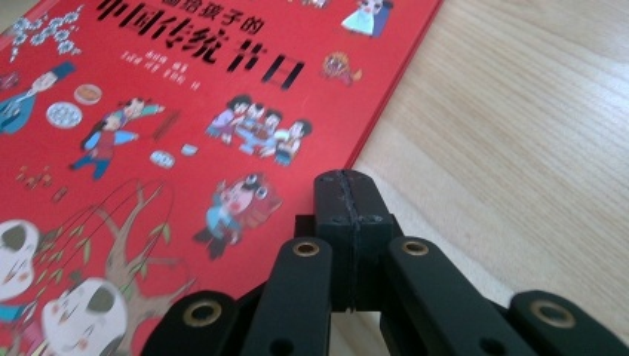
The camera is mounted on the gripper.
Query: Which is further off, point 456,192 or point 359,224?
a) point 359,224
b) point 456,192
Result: b
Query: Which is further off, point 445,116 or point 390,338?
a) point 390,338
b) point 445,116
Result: b
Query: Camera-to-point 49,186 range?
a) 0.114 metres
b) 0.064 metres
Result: a
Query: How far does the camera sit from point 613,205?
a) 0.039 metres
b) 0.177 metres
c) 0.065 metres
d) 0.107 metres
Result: d
